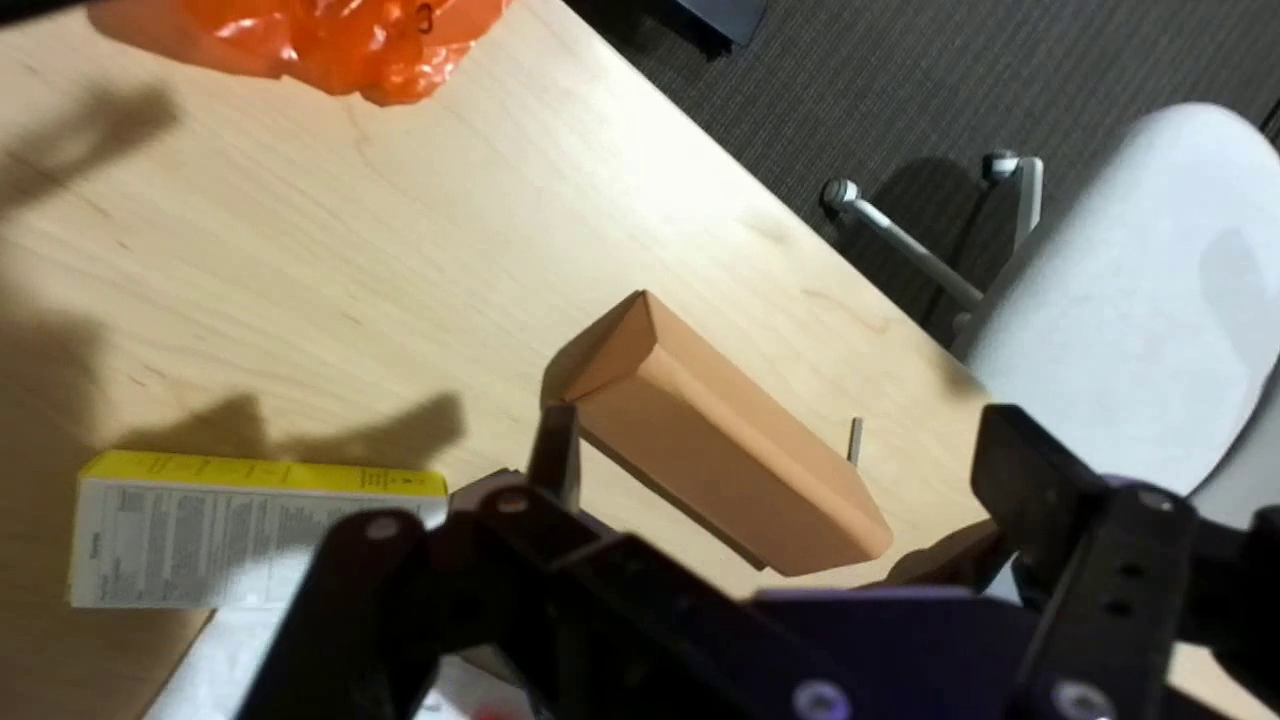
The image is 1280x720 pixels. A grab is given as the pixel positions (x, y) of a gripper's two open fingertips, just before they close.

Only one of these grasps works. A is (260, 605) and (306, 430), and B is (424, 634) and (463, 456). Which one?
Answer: A

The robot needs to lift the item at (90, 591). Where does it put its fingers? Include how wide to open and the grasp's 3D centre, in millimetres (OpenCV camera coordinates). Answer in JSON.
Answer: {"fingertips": [[290, 429], [294, 603]], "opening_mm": 79, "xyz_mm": [-151, 66, 314]}

